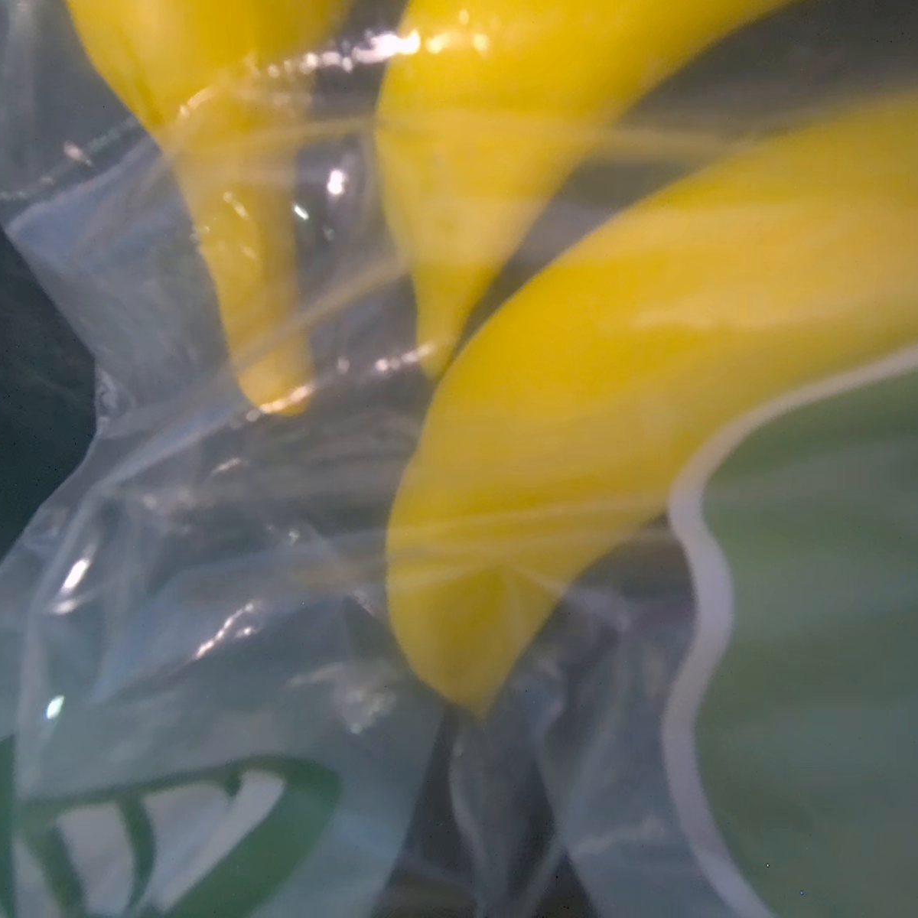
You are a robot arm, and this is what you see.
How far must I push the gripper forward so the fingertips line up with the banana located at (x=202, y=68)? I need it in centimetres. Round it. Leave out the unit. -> 3
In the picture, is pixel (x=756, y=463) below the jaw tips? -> no
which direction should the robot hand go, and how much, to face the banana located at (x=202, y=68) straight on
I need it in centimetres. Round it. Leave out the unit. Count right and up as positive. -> -4, 10
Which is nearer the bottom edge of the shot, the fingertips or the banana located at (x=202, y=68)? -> the fingertips
